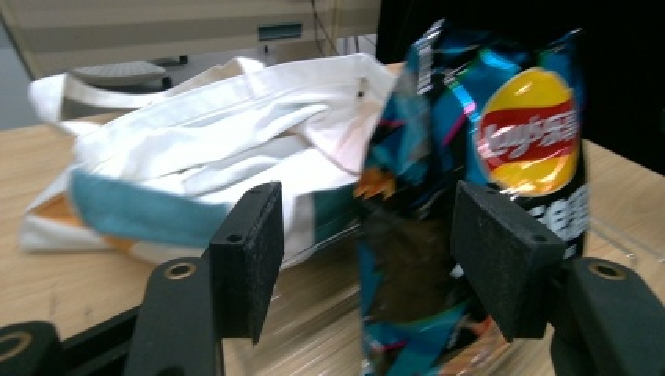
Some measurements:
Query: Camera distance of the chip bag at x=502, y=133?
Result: Roughly 0.149 m
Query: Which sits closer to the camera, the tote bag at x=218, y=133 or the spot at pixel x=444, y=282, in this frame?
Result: The spot at pixel x=444, y=282
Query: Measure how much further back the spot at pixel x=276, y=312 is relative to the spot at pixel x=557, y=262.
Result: Roughly 0.186 m
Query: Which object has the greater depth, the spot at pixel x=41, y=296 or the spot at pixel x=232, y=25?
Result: The spot at pixel x=232, y=25
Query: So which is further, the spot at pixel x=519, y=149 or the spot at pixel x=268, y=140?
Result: The spot at pixel x=268, y=140
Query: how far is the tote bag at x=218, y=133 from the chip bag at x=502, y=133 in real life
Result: Roughly 0.291 m
